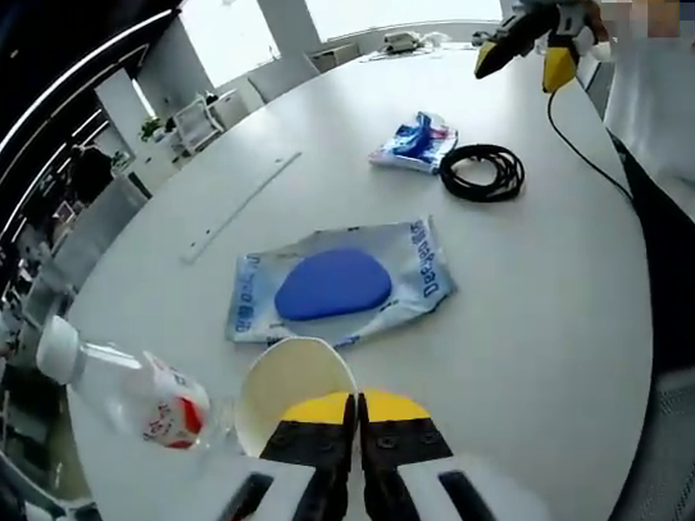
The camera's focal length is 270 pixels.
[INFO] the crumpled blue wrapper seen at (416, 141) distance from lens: 34.8 cm
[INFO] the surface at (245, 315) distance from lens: 25.0 cm
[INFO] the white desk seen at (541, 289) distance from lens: 18.7 cm
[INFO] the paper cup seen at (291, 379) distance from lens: 13.6 cm
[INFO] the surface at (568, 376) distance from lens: 13.6 cm
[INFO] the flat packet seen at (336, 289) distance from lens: 24.6 cm
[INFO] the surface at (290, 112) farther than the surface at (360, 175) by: 37.7 cm
